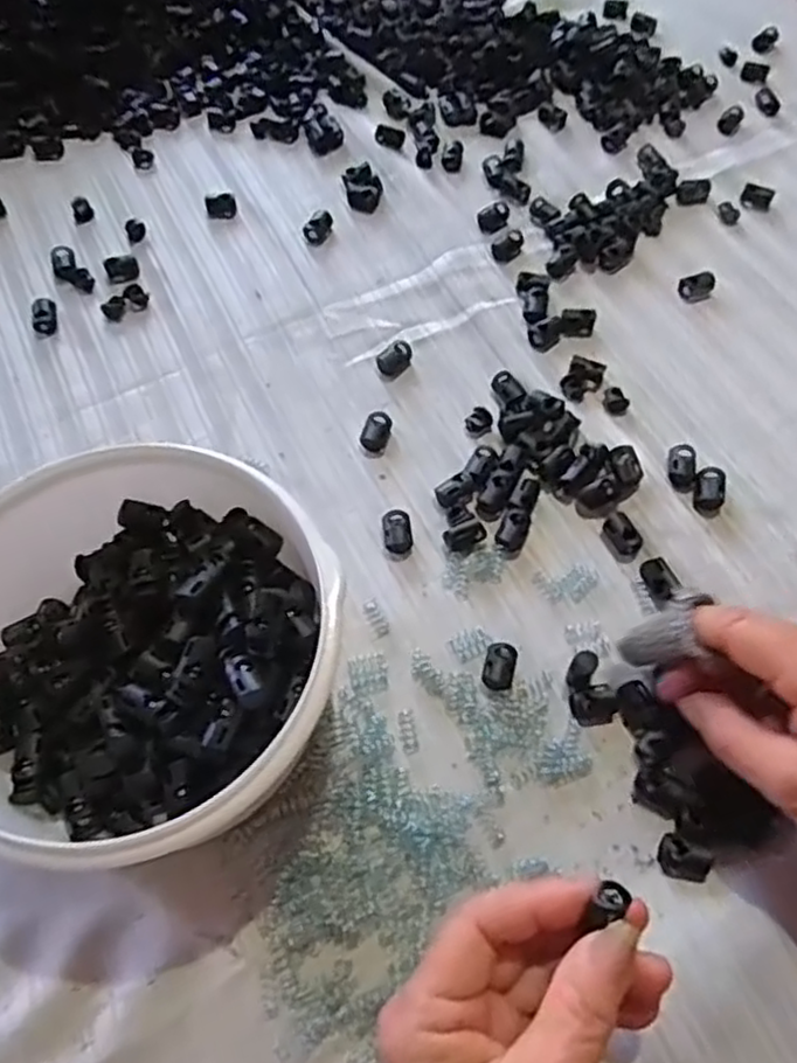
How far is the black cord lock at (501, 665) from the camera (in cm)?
35.6
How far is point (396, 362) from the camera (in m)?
0.433
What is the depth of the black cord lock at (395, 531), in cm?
38.9
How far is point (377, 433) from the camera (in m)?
0.411
